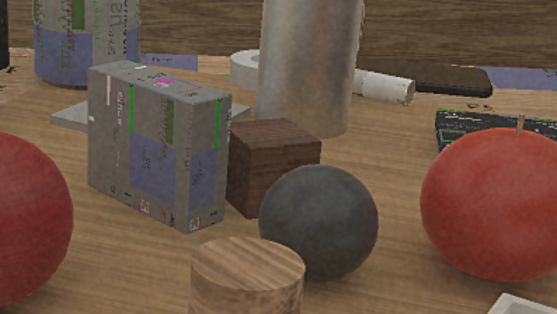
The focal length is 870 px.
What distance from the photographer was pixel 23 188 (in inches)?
13.58

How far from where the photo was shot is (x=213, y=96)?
0.449m

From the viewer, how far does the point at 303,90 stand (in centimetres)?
60.6

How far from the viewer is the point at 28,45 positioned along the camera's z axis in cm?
106.7

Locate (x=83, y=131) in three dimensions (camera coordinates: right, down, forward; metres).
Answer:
(-0.136, -0.019, 0.596)

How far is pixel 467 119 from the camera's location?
654 mm

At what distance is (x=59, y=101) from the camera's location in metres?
0.657

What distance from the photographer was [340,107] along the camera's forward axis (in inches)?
24.49

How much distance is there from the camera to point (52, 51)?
26.57 inches

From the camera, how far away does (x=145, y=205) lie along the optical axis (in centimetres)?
47.8
